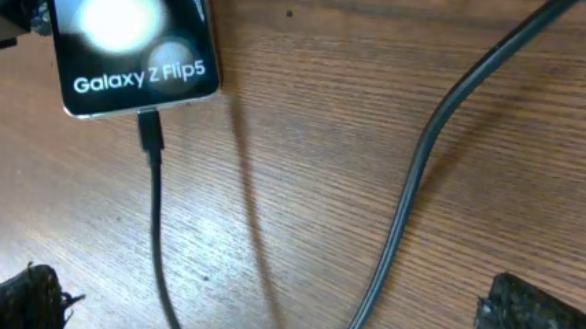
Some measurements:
For alignment with the long thin black charger at <515, 43>, what lateral step should the arm take, in inches? A rough figure will do. right: 3
2 inches forward along the gripper axis — would that still leave it short of the long thin black charger at <515, 43>? True or false? True
